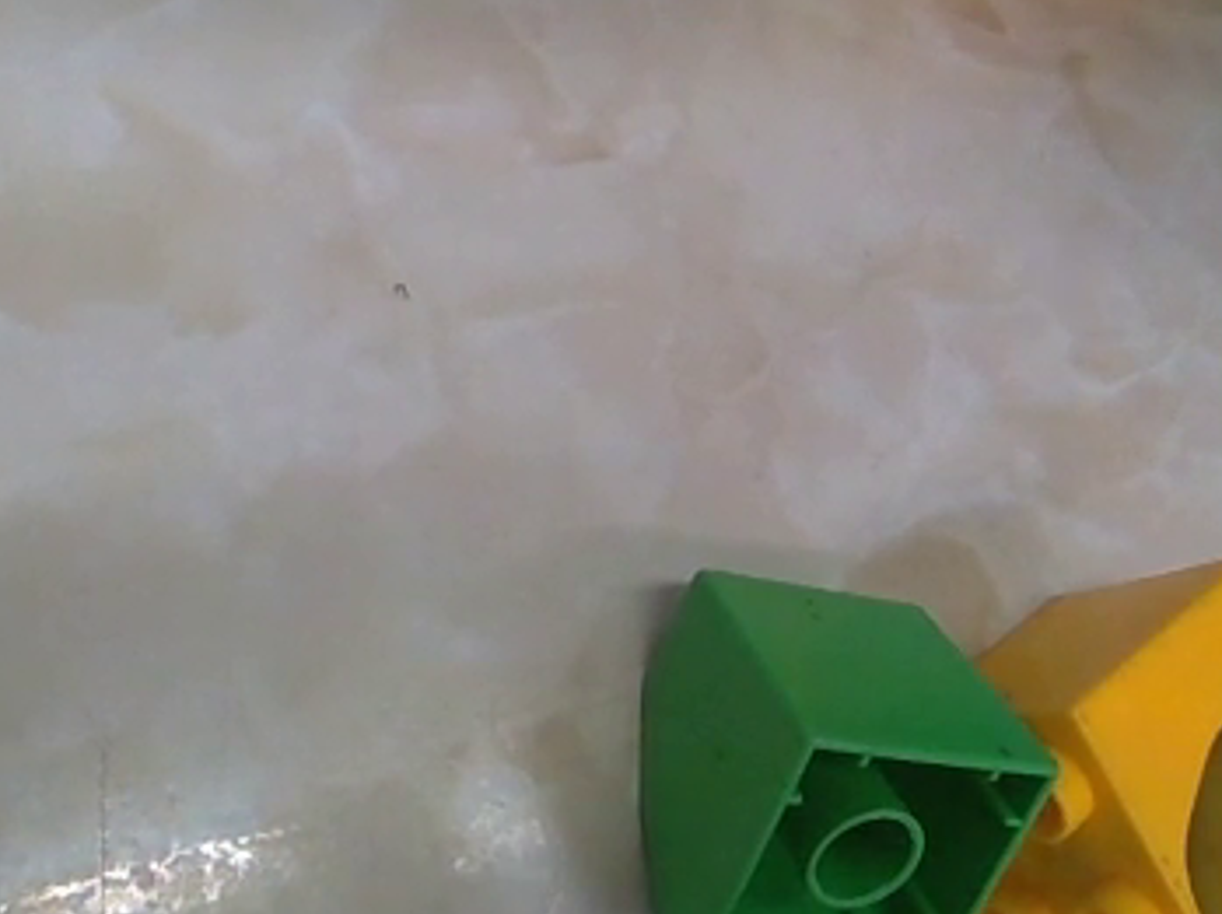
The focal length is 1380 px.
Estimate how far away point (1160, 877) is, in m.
0.14
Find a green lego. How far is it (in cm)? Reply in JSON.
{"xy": [842, 786], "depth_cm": 14.1}
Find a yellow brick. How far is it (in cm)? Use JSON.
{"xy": [1129, 674], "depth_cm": 14.9}
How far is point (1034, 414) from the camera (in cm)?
20.0
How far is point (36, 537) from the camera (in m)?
0.14
